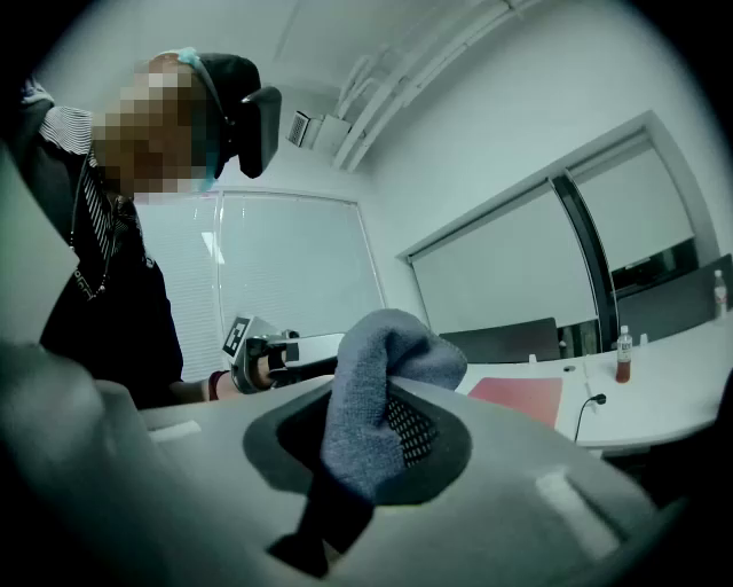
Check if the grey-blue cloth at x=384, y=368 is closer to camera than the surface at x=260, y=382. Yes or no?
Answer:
yes
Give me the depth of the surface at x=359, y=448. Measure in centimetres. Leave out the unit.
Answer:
6.4
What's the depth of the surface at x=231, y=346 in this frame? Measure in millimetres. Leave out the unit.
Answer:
181
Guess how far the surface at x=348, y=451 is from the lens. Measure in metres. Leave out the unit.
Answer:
0.062
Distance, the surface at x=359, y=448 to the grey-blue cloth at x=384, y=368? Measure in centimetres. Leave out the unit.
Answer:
4.2
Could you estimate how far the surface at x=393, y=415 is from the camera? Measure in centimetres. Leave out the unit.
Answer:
8.1
